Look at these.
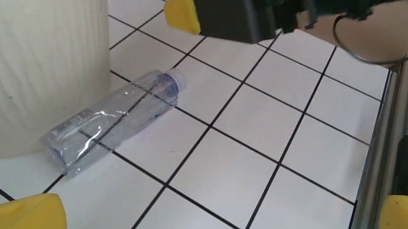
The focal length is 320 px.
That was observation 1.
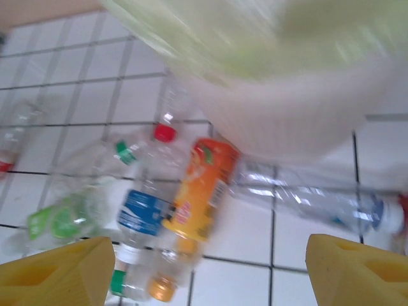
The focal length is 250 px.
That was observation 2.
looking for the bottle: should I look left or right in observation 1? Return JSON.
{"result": "left"}
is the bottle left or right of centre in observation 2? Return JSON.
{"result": "right"}
